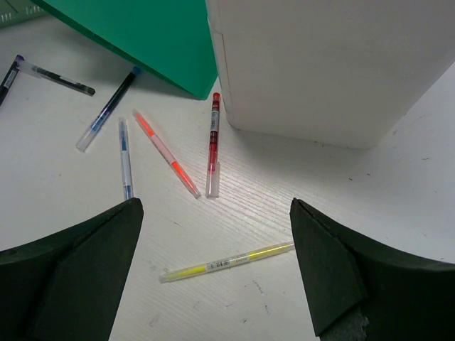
Quick check: fingertips to the yellow pen near column 264, row 252, along the approach axis, how far? 4.4 cm from the fingertips.
What is the Euclidean distance from the gripper fingertips to the green folder near column 161, row 35? The gap is 30.9 cm.
Check whether the red pen near column 212, row 185 sits less than 10 cm away from the jaw tips. True or false? False.
